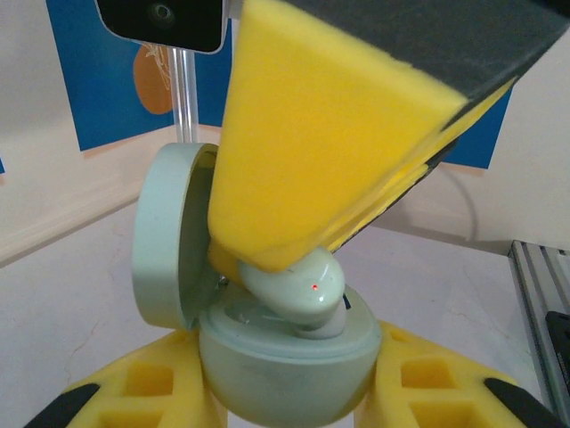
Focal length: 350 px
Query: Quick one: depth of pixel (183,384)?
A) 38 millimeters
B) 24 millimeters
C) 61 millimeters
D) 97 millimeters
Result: C
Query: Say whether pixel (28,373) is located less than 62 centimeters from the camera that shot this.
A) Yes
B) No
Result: A
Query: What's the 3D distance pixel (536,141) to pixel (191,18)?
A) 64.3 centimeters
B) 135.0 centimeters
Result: A
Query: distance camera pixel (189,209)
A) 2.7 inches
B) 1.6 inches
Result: A
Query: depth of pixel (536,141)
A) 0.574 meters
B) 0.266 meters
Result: A
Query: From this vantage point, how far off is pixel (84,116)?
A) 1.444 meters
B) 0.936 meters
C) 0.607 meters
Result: C
